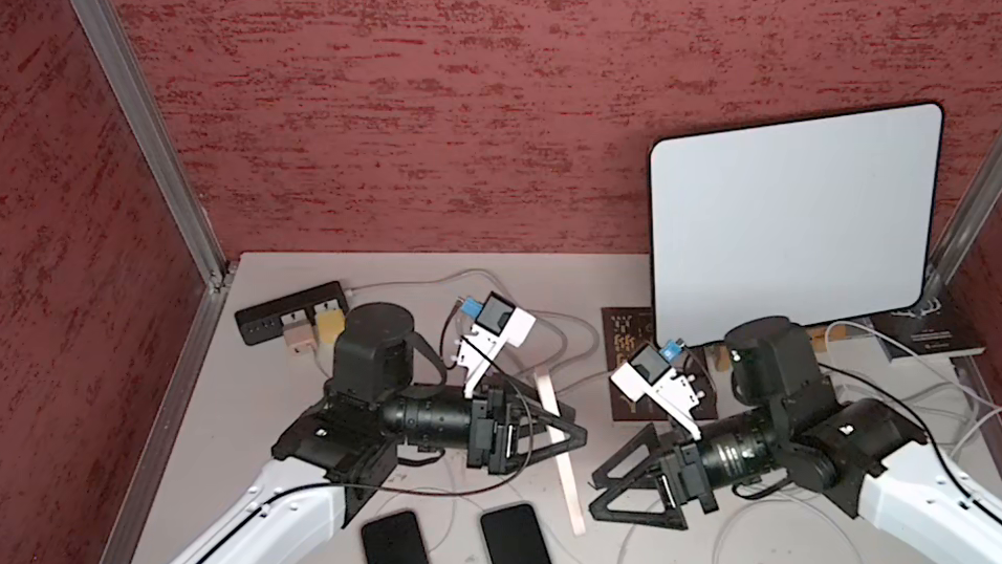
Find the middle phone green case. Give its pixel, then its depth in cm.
(520, 555), 91.5 cm
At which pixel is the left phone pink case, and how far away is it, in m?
(395, 551), 0.928 m
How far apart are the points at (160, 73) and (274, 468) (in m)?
0.692
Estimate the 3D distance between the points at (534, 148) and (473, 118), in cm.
9.9
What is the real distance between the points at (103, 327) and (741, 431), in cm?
80.4
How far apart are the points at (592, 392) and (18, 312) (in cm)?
69.3
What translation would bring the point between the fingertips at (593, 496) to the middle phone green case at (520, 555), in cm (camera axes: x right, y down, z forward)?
-7.3, 12.0, 23.3
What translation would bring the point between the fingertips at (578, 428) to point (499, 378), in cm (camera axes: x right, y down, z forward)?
-7.3, -4.4, 2.0
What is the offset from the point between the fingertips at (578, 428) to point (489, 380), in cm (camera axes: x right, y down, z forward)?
-8.1, -4.4, 0.7
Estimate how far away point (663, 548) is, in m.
0.934
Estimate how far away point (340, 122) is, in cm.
106.2
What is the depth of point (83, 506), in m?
0.929
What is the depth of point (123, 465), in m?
1.023
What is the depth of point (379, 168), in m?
1.124
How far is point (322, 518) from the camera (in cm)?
56.0
